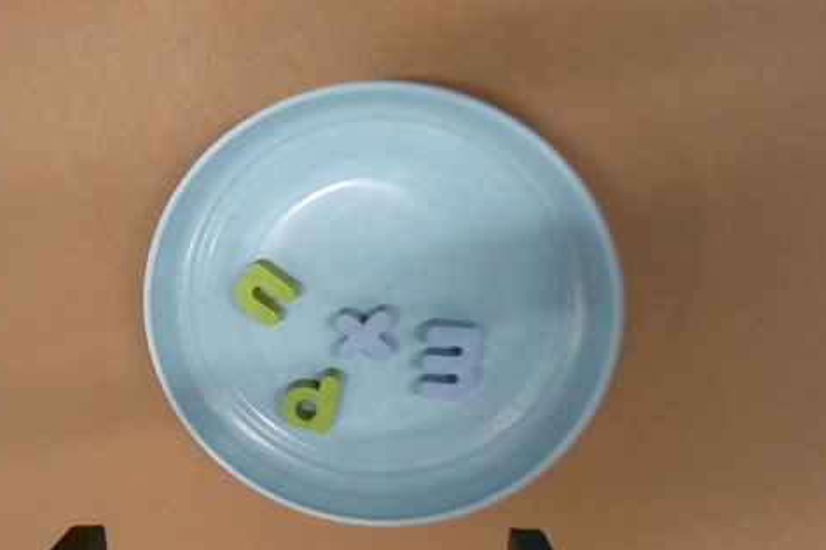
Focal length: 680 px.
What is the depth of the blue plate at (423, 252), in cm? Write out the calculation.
Physical size ≈ 19.7 cm
Edges: (145, 302), (620, 302)
Size in the image = 620 − 145 = 475 px
Depth = focal length × physical size / size in the image = 680 × 19.7 / 475 = 28.2 cm
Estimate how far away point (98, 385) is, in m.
0.335
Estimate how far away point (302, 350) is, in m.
0.315
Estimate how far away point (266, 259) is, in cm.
30.0
